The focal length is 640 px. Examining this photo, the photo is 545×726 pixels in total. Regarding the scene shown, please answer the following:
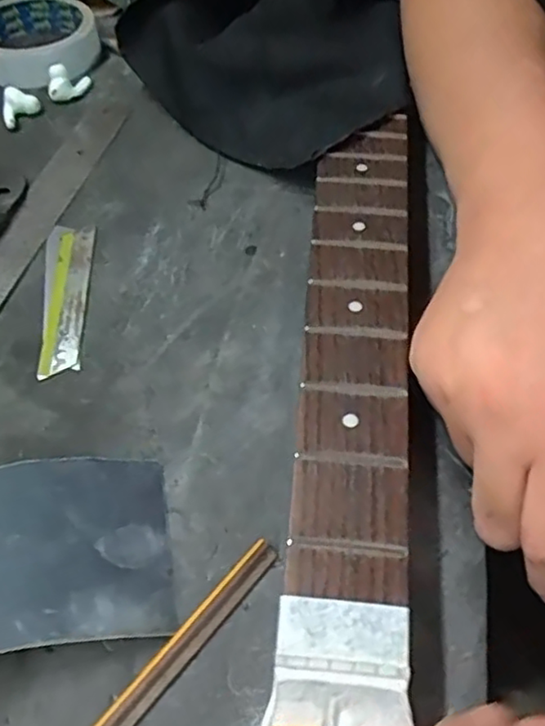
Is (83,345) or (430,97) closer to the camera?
(83,345)

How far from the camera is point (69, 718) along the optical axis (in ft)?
0.682

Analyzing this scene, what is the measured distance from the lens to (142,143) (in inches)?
16.15

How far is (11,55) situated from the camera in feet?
1.454

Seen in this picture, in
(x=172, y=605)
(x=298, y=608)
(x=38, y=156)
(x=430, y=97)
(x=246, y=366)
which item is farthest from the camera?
(x=38, y=156)

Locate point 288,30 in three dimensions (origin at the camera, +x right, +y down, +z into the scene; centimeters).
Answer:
(1.0, -20.8, 41.1)

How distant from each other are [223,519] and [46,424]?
90 millimetres

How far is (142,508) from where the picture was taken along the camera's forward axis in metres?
0.249

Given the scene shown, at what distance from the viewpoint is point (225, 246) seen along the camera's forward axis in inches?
13.76

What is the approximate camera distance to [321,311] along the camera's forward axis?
28.2cm

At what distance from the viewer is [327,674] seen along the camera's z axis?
188 mm

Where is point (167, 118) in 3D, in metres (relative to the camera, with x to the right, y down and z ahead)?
(-0.068, -0.158, 0.423)

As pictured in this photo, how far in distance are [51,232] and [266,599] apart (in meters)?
0.233

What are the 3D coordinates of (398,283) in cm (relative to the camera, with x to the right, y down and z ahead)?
(5.7, -3.6, 29.0)

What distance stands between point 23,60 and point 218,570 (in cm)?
38.0

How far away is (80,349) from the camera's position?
1.003 feet

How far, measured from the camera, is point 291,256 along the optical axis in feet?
1.133

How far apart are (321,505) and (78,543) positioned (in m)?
0.088

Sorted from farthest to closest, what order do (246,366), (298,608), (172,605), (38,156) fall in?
(38,156)
(246,366)
(172,605)
(298,608)

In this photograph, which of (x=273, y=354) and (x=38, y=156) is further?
(x=38, y=156)

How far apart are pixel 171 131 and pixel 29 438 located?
0.231 metres

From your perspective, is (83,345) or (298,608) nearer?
(298,608)

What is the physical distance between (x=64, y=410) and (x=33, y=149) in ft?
0.677
